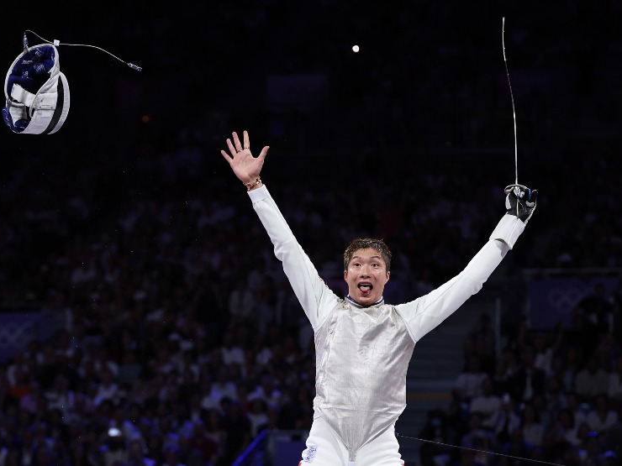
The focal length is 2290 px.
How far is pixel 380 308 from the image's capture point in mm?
8400

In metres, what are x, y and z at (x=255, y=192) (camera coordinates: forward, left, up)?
(8.54, 0.21, 0.15)

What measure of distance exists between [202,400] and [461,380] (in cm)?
232

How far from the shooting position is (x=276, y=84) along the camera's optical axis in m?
32.8

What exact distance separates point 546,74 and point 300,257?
75.2 feet

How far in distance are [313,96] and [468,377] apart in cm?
1289

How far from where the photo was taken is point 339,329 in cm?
831

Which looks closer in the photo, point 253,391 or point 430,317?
point 430,317

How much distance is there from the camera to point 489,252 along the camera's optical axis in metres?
8.46

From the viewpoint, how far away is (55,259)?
2609cm

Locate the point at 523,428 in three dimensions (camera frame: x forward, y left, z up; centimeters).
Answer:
(1846, -171, -158)

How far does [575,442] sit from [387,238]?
25.1 ft

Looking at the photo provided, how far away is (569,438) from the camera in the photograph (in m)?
18.1

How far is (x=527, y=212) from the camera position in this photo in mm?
8591

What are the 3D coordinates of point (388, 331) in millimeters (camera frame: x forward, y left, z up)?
(8314, -282, -356)

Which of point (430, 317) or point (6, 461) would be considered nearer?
point (430, 317)

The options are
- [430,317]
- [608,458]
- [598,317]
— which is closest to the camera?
[430,317]

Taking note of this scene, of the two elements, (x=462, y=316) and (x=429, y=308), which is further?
(x=462, y=316)

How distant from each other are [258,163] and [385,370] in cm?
101

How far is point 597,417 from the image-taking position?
18.5 m

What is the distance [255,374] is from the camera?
20700 mm

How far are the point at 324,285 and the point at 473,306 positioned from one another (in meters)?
16.0

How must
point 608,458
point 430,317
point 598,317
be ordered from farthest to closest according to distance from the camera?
point 598,317 > point 608,458 > point 430,317
